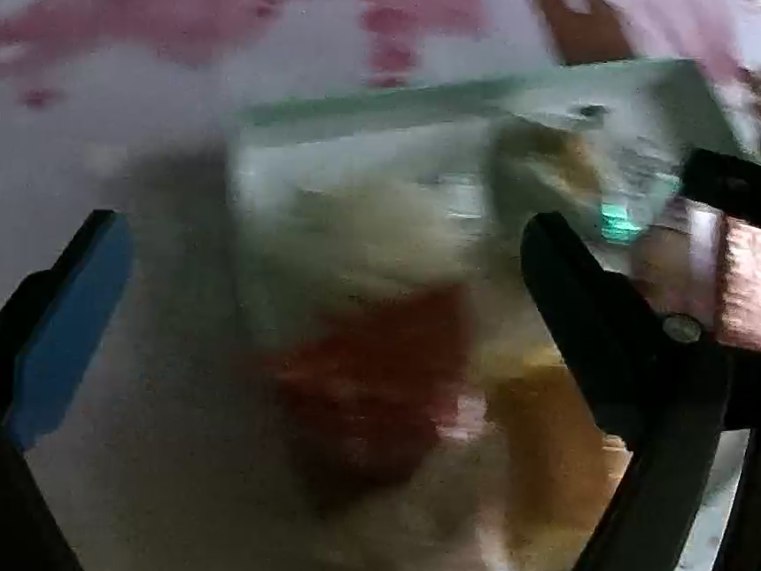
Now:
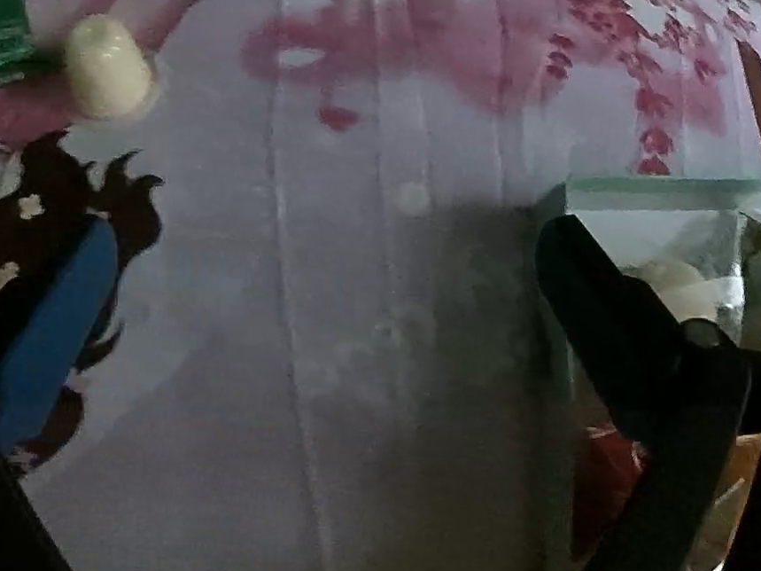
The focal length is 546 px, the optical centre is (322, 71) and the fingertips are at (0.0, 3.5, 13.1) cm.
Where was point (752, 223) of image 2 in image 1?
[522, 123]
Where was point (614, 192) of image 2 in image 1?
[313, 120]
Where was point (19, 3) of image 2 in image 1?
out of view
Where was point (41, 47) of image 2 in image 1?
out of view
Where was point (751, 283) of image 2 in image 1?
[508, 188]
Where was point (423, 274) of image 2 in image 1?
[124, 228]
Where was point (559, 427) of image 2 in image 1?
[262, 368]
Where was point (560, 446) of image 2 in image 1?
[266, 386]
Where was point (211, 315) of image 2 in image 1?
out of view
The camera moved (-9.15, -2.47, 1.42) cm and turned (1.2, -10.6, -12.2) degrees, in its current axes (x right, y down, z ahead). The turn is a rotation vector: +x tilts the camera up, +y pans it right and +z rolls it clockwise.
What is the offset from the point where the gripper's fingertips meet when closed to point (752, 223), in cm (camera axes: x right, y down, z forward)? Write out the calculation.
Match in image 1: (522, 123)
Lens distortion: too large to triangulate
Depth by eye: about 21.2 cm
Right of the camera: about 22.6 cm
Down from the camera: about 8.0 cm
From the fingertips = (right, down, depth) - fingertips = (22.6, 8.0, 21.2) - (0.0, 3.5, 13.1) = (22.6, 4.5, 8.1) cm
Between the fingers? no
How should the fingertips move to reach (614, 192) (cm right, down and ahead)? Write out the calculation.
Match in image 1: (313, 120)
Lens distortion: too large to triangulate
Depth by eye: about 20.1 cm
Right of the camera: about 12.2 cm
Down from the camera: about 5.1 cm
From the fingertips = (right, down, depth) - fingertips = (12.2, 5.1, 20.1) - (0.0, 3.5, 13.1) = (12.2, 1.6, 7.0) cm
Between the fingers? no
